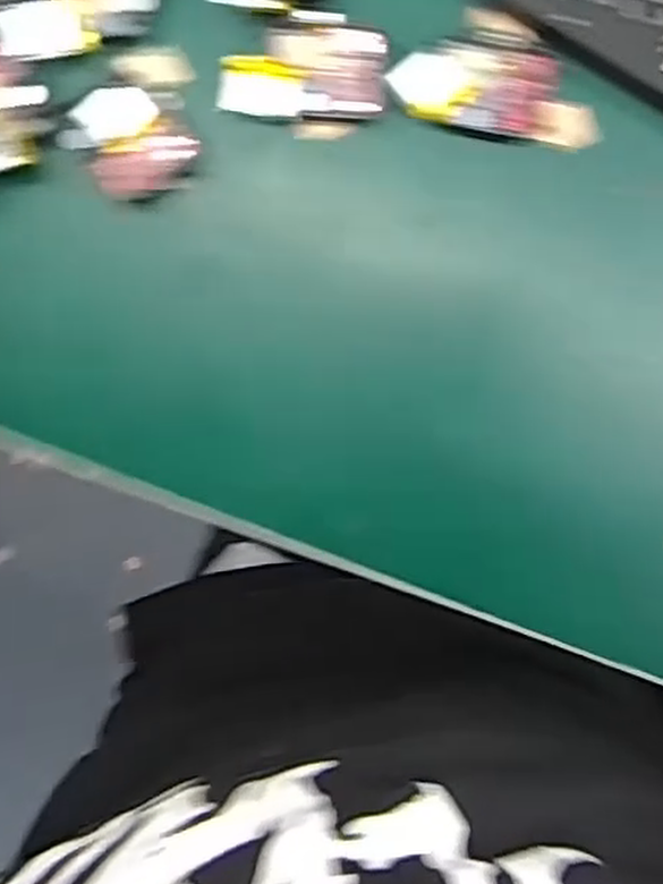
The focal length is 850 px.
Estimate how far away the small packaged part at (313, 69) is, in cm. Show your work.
Edges: (219, 67), (386, 71)
Physical span ≈ 6.3 cm
Span in pixels = √((386 − 219)² + (71 − 67)²) = 167 px
Depth = focal length × physical span ÷ span in pixels = 850 × 6.3 ÷ 167 = 32.1 cm
